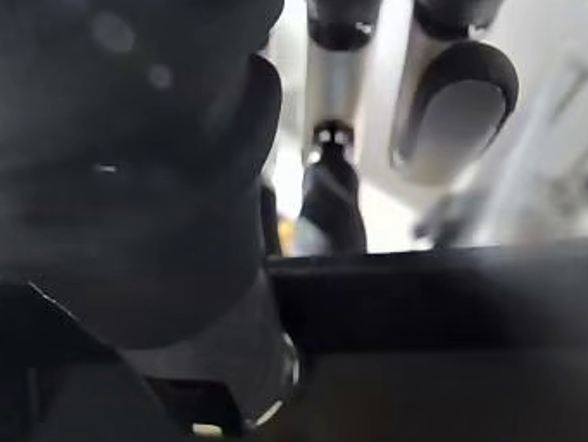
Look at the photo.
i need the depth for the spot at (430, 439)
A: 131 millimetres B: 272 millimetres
A
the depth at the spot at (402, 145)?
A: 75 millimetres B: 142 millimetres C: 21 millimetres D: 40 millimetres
B
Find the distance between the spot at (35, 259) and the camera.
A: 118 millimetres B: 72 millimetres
B
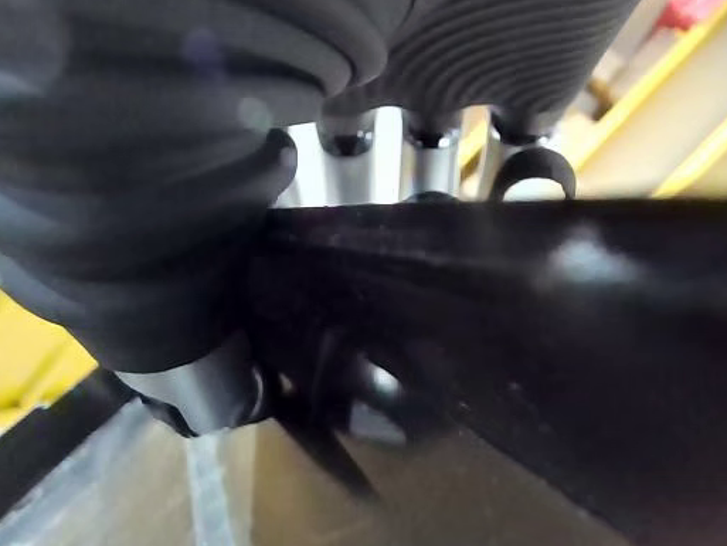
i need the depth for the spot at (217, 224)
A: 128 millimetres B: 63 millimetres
B
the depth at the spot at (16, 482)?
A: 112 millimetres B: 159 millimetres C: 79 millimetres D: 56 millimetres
A
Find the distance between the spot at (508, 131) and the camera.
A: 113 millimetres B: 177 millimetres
A
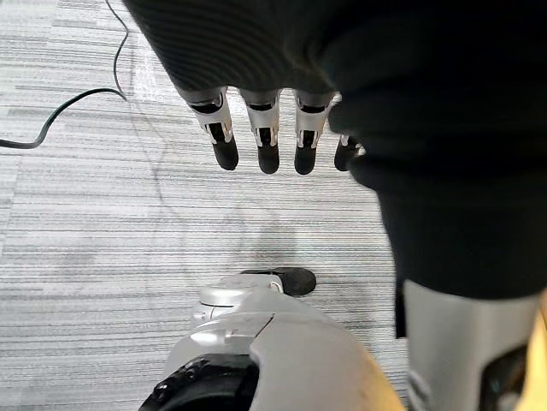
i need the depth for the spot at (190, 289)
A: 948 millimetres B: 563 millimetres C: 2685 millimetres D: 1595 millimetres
B
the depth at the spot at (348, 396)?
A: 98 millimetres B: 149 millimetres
A
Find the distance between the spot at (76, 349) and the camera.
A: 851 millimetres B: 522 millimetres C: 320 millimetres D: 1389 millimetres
B
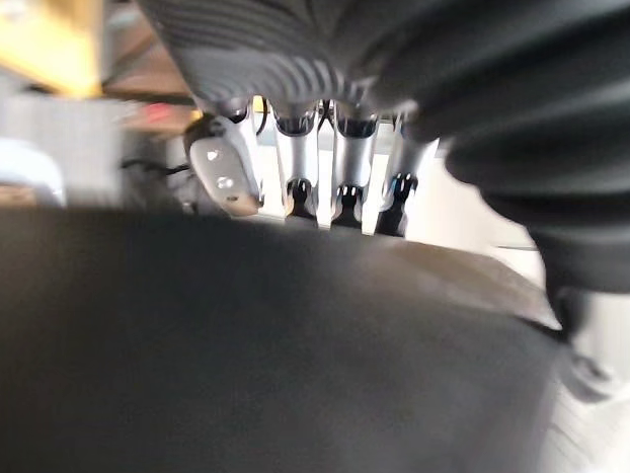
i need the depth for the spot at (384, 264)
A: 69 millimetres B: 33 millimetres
A
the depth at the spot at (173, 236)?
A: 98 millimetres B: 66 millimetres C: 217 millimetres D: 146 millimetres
B
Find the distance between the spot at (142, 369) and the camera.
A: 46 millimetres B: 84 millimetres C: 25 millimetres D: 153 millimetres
B
